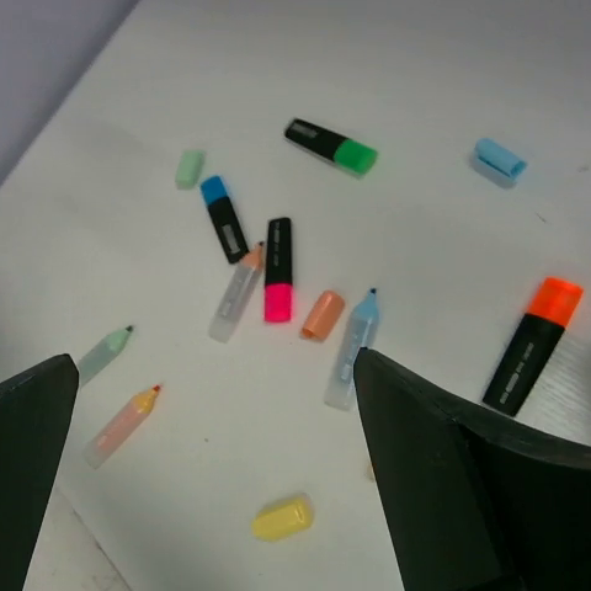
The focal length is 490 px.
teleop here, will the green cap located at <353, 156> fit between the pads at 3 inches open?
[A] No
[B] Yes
[B] Yes
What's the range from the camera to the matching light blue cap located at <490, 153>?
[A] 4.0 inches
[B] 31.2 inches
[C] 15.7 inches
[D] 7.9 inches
[C] 15.7 inches
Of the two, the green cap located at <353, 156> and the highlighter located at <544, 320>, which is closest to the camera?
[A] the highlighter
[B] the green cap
[A] the highlighter
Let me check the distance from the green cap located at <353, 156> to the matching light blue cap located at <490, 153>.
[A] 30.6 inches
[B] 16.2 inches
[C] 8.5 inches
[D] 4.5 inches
[D] 4.5 inches
